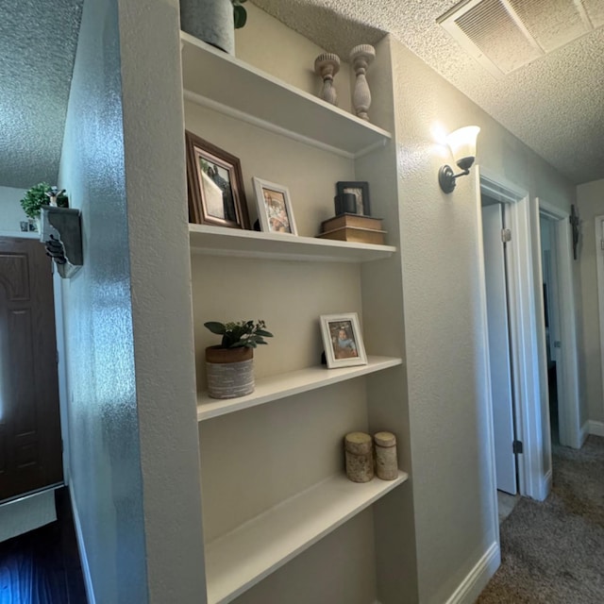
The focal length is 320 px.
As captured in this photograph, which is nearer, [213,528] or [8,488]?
[213,528]

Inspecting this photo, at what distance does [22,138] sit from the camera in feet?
6.21

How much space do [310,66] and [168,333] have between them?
3.99 ft

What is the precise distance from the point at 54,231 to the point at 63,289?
4.23 ft

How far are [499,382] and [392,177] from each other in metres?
1.81

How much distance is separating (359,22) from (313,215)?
2.41 feet

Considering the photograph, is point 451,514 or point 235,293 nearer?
point 235,293

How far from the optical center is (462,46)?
1375 millimetres

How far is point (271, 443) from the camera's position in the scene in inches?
44.2

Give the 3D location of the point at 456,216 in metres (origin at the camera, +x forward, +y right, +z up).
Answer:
(1.58, 0.76, 0.42)

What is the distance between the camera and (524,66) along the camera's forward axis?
151 centimetres

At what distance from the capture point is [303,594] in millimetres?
1175

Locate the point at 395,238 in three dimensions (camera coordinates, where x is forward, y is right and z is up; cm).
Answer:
(128, 37, 25)

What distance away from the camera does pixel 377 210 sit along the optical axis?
4.40 feet

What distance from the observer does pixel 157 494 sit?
26.0 inches

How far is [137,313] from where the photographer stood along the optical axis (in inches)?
25.5

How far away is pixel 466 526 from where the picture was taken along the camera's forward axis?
5.09 ft

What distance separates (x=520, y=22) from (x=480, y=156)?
622mm

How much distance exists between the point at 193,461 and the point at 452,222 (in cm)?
149

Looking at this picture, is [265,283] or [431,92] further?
[431,92]

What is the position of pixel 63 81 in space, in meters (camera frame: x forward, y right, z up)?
(1.43, -1.06, 0.98)

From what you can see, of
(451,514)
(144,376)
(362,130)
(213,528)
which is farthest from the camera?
(451,514)

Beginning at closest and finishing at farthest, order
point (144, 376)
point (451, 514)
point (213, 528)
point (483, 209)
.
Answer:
point (144, 376) → point (213, 528) → point (451, 514) → point (483, 209)
